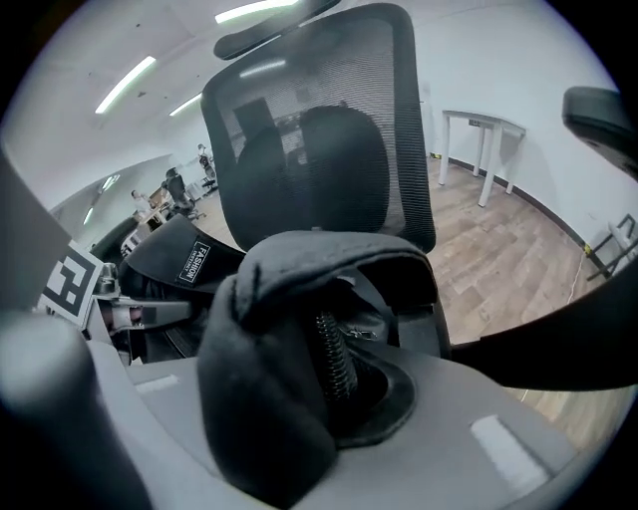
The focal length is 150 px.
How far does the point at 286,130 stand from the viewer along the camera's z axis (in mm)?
225

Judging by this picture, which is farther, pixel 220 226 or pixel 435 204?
pixel 220 226

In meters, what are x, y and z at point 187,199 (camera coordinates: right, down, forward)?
(-2.444, -1.066, 2.205)

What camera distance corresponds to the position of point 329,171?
23.7cm

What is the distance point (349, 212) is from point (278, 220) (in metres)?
0.153

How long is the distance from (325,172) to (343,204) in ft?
0.210

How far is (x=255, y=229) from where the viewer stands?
1.136ft

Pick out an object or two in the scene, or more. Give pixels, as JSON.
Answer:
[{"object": "zipper", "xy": [334, 350]}]

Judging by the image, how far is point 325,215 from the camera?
279 millimetres

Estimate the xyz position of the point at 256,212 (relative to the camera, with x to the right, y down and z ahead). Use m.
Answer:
(-0.140, -0.100, 0.322)

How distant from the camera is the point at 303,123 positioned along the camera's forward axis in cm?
21.1

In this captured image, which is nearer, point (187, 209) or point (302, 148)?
point (302, 148)

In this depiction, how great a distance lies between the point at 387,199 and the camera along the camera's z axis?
0.741ft

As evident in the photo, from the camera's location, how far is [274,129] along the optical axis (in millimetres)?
229

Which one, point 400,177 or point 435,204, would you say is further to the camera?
point 435,204

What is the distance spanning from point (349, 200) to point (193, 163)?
6466 mm

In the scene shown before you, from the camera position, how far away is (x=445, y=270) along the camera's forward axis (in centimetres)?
66.7

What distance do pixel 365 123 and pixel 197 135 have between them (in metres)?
6.216
